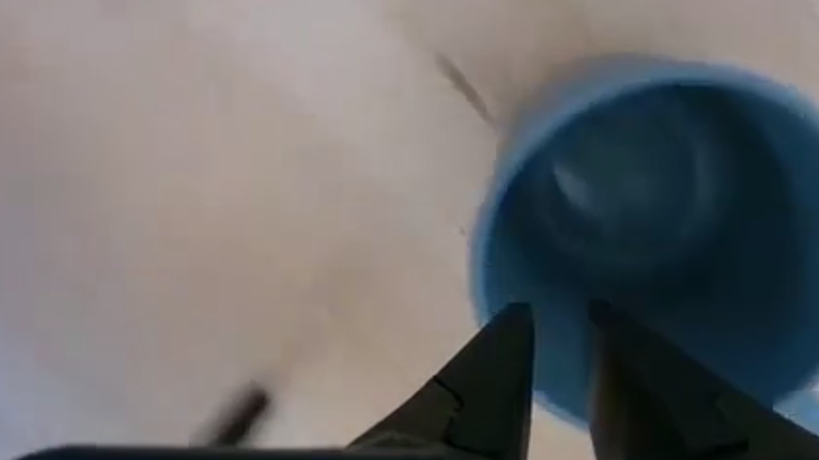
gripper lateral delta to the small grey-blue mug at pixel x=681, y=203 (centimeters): right 5.2
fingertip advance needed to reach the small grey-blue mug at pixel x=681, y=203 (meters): 0.109
